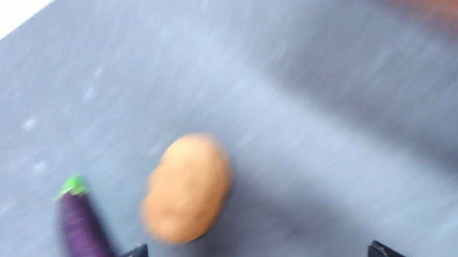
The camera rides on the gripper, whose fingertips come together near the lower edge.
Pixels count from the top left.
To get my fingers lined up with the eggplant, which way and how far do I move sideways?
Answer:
Left: 143 mm.
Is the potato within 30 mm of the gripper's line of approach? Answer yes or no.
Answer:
No.
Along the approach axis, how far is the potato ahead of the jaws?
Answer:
169 mm.
